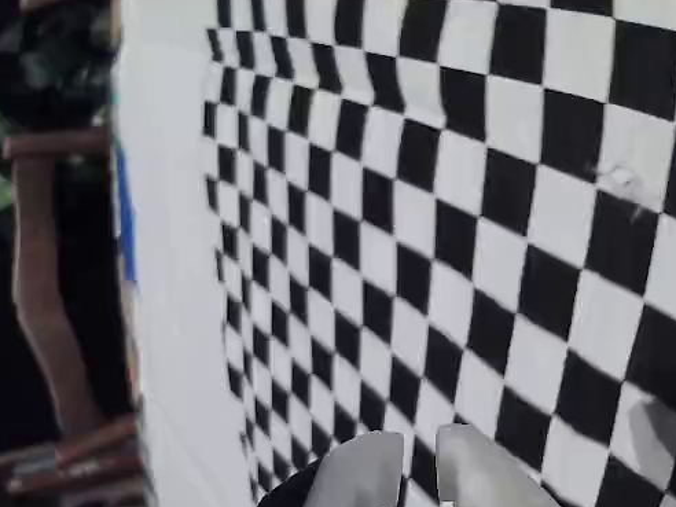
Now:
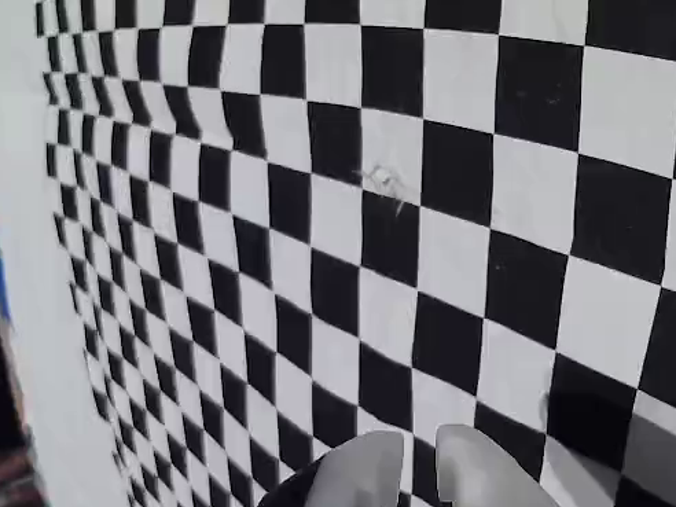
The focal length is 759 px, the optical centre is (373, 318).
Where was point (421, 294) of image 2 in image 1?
[646, 306]
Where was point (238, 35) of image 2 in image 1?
[464, 11]
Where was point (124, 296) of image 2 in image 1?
[283, 270]
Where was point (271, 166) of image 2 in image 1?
[491, 152]
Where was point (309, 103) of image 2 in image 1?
[547, 91]
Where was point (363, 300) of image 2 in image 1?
[579, 304]
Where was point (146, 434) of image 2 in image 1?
[285, 419]
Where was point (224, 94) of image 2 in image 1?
[443, 69]
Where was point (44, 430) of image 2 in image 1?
[157, 399]
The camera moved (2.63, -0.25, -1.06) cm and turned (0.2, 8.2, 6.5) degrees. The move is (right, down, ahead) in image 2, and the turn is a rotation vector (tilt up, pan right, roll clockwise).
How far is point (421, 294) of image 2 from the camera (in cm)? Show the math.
Same point in image 1: (646, 306)
Lens distortion: too large to triangulate
Depth by eye ≈ 17.5 cm
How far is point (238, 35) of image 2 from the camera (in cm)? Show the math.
Same point in image 1: (464, 11)
Lens distortion: too large to triangulate
Depth by eye ≈ 20.0 cm
